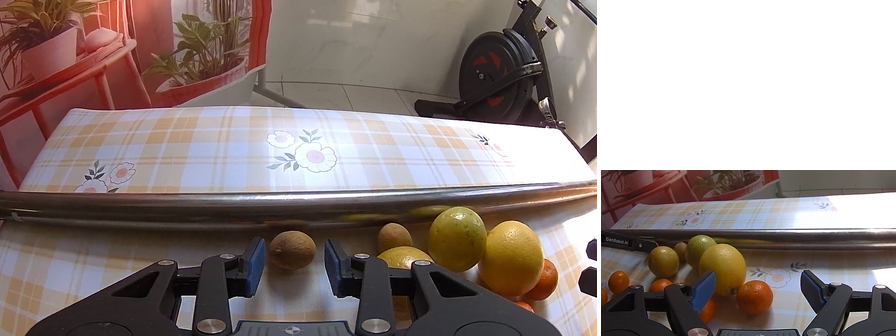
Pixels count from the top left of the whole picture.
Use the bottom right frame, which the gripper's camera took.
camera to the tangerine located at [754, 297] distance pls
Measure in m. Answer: ~0.187 meters
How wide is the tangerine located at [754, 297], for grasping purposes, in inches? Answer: ~1.4 inches
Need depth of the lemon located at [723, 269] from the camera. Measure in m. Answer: ~0.203 meters
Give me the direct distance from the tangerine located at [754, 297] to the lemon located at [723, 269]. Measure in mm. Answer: ~43 millimeters
